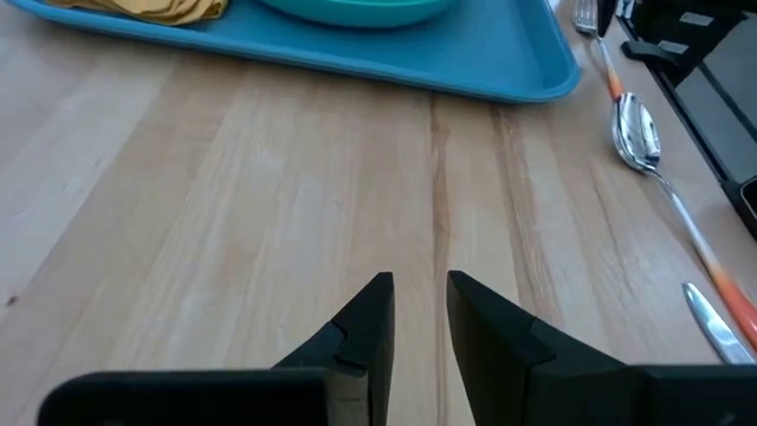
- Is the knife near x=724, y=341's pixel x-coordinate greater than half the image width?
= yes
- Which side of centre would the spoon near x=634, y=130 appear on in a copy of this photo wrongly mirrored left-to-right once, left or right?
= left
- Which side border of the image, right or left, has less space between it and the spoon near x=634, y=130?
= right
